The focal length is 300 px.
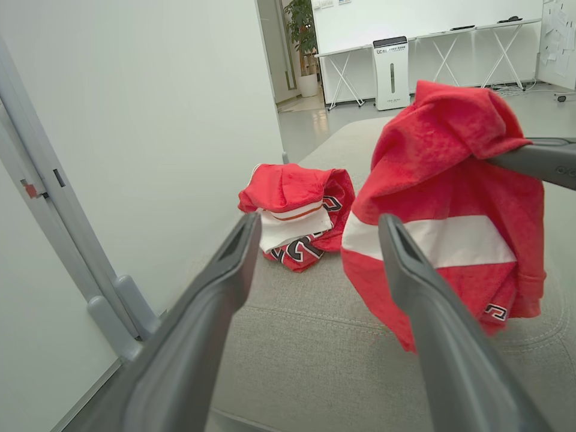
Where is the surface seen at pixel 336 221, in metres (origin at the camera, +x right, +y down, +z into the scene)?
(0.067, 0.008, 0.403)

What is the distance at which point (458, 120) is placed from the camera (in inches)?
6.00

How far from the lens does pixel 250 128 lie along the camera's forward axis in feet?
3.775

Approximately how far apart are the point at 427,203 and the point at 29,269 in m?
0.651

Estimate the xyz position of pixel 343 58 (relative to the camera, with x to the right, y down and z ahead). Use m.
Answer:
(0.701, -1.987, 3.599)

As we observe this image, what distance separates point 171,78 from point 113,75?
17.1cm

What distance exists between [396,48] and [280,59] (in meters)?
2.035

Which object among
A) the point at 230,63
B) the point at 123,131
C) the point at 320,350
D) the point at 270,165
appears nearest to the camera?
the point at 320,350

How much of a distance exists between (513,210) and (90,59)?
30.18 inches

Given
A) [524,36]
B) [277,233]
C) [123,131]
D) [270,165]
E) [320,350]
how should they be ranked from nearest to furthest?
1. [320,350]
2. [277,233]
3. [270,165]
4. [123,131]
5. [524,36]

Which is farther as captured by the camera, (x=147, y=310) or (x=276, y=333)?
(x=147, y=310)

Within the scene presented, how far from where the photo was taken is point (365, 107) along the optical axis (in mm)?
3632

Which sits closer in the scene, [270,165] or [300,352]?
[300,352]

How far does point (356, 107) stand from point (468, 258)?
12.798ft

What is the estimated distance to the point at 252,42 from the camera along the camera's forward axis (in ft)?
3.781

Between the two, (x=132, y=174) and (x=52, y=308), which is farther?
(x=132, y=174)

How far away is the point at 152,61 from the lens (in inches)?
29.04

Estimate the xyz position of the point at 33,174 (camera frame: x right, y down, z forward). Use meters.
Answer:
(-0.452, -0.073, 0.540)

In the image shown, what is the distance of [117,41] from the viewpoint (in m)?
0.656

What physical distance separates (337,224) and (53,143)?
551 mm

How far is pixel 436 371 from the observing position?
62mm

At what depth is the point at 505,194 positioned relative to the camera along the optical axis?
0.184 metres

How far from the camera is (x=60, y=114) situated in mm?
570
